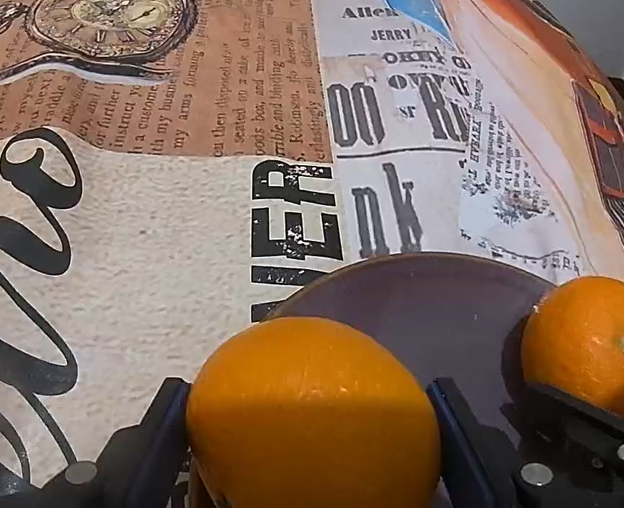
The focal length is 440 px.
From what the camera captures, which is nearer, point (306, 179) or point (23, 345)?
point (23, 345)

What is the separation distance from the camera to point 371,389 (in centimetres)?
9.2

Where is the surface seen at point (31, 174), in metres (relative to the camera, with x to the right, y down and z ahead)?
(-0.131, -0.038, 0.175)

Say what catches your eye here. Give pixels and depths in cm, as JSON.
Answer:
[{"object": "printed tablecloth", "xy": [137, 209], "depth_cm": 19.4}]

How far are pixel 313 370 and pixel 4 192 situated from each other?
0.558 ft

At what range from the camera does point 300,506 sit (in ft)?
0.269

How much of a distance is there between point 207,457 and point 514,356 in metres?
0.129

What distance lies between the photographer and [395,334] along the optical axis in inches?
6.30

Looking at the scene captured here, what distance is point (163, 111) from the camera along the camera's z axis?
0.232 m

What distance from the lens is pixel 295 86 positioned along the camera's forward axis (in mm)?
265

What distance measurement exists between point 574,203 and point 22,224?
0.284 meters

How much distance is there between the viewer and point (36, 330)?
14.8 centimetres

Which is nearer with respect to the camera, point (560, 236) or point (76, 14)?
point (560, 236)

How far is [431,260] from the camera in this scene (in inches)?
7.21

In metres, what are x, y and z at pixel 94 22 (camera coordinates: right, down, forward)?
(-0.151, -0.164, 0.253)

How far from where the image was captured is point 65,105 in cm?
20.6

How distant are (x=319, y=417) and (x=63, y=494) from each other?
5.4cm

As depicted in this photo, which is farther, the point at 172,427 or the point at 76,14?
the point at 76,14
